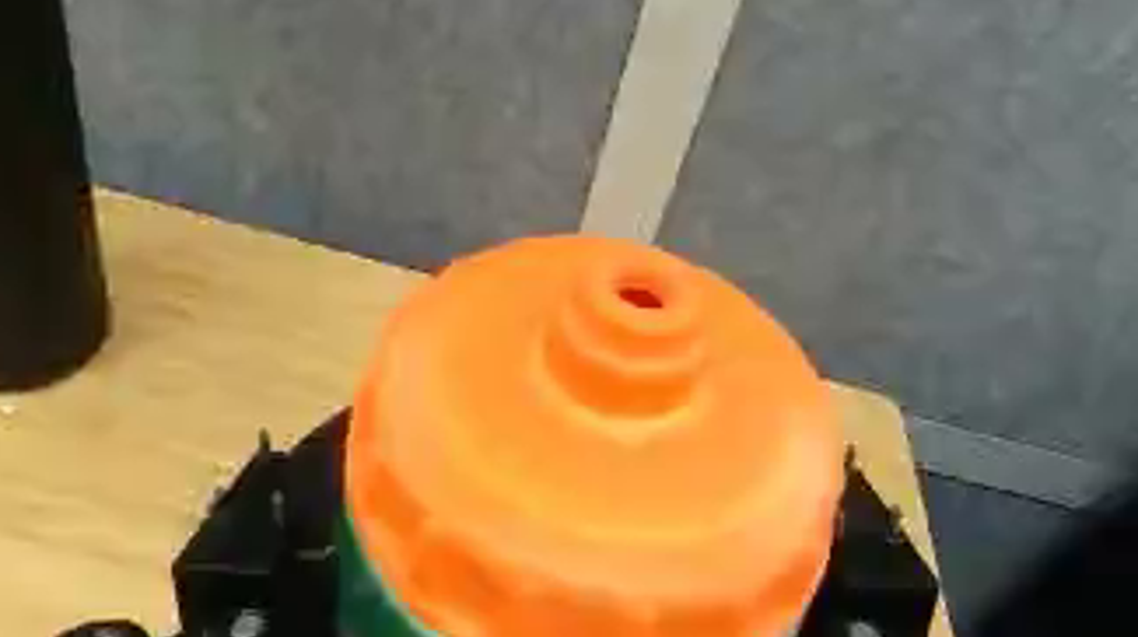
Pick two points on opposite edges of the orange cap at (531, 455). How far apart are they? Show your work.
Physical size ≈ 6.1 cm
Opposite edges: (351, 423), (833, 510)
Apparent size = √((833 − 351)² + (510 − 423)²) = 490 px
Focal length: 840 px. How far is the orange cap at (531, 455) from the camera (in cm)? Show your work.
Distance from the camera = focal length × physical size ÷ apparent size = 840 × 6.1 ÷ 490 = 10.5 cm
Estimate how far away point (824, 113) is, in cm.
39.4
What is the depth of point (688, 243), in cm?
45.1
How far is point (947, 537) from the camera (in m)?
0.574
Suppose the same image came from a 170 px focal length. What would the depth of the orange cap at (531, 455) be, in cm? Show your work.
Distance from the camera = focal length × physical size ÷ apparent size = 170 × 6.1 ÷ 490 = 2.1 cm
